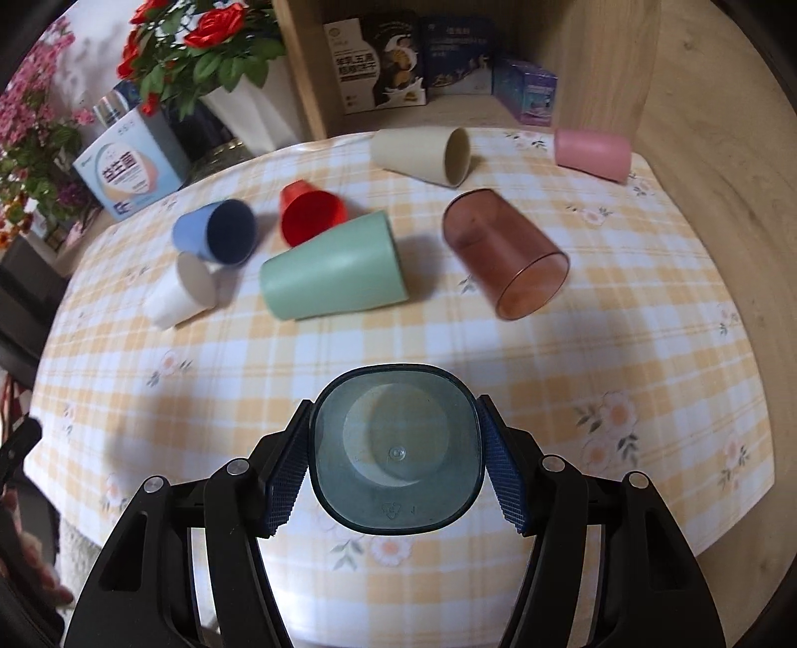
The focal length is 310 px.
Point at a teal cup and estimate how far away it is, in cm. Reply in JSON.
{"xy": [347, 268], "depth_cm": 20.7}
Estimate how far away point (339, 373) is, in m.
0.232
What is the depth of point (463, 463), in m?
0.093
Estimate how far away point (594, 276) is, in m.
0.247
